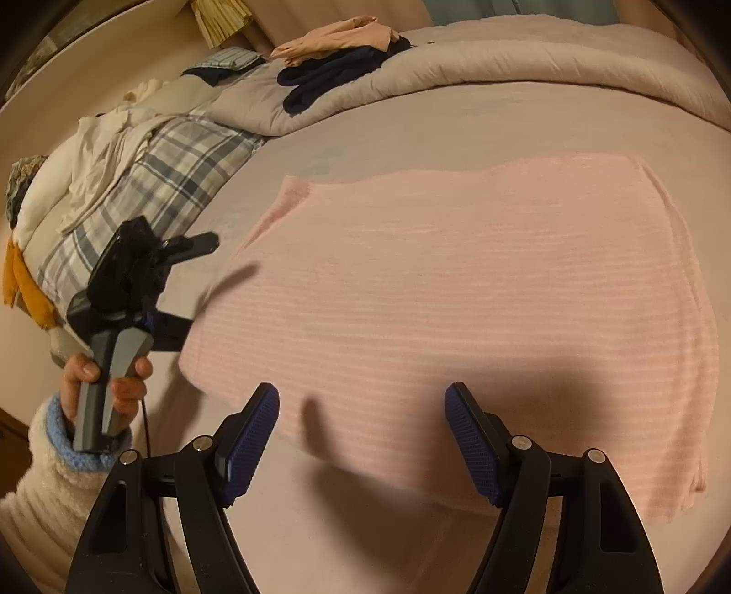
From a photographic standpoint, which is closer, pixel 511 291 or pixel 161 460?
pixel 161 460

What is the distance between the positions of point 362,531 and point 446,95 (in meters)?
0.44

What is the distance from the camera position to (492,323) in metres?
0.12

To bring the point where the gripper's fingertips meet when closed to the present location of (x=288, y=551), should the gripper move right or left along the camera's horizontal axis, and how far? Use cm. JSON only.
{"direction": "left", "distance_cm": 4.2}

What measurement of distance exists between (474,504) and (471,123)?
1.007 ft

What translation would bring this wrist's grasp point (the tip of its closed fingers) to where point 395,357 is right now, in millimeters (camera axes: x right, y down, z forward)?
(12, -16, 1)

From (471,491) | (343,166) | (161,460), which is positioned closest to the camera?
(161,460)

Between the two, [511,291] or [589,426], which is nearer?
[589,426]

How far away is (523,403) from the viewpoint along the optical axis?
0.10 meters

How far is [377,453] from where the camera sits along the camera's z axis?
11.5 cm

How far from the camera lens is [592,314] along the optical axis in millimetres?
95

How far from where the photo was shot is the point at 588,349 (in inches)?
3.58

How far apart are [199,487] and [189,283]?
31.9cm

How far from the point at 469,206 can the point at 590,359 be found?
11.4cm

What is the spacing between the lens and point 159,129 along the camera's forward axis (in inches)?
15.92

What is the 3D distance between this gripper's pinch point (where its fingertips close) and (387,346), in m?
0.02

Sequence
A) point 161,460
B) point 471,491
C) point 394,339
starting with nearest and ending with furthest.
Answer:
1. point 161,460
2. point 471,491
3. point 394,339

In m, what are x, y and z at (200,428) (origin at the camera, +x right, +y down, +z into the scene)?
(-0.125, 0.086, 0.174)

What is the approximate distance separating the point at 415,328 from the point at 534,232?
0.08 meters

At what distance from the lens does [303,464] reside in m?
0.13

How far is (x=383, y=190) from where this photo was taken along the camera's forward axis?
0.20 m

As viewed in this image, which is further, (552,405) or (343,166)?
(343,166)

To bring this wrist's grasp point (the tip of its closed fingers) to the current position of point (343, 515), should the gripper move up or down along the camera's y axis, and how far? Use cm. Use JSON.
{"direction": "down", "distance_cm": 5.6}

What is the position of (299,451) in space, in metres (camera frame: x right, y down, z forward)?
(-0.035, 0.071, 0.132)

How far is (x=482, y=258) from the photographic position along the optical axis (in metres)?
0.14

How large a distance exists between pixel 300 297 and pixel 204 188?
1.477 ft

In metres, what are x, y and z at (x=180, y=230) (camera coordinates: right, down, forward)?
(-0.345, -0.155, 0.428)
